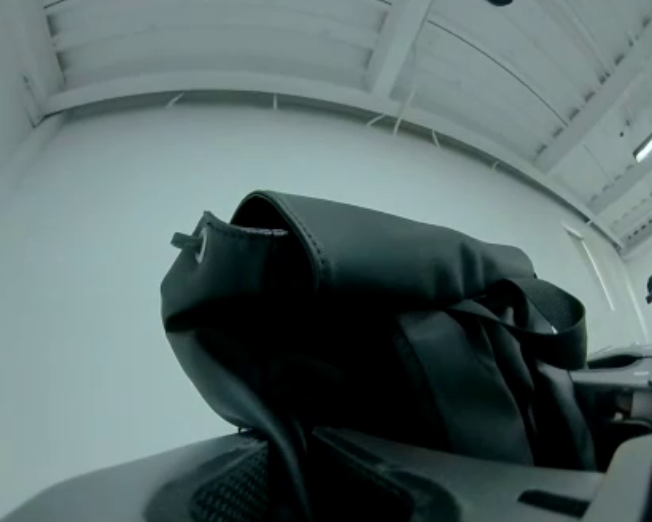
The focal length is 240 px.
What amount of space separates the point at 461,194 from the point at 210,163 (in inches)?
48.63

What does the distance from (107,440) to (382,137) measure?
1701mm

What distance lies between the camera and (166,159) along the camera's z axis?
0.808 metres

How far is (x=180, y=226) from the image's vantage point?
2.143 ft

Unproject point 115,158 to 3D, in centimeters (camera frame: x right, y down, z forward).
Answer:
(-82.3, -46.7, 75.5)

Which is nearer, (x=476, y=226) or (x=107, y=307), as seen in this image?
(x=107, y=307)

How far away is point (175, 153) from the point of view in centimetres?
84.0

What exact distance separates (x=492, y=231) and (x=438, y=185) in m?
0.364

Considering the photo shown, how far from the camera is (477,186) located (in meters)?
1.418

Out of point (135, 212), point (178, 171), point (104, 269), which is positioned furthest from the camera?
point (178, 171)

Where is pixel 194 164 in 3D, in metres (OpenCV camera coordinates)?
(-0.478, -0.383, 0.824)

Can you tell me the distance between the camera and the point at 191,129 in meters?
0.958

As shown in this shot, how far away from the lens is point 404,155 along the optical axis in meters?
1.301

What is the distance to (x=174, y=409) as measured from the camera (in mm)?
384

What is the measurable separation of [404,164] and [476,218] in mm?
451

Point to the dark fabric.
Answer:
(341, 360)

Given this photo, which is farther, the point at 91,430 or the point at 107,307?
the point at 107,307

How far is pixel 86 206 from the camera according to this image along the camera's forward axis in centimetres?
59.9
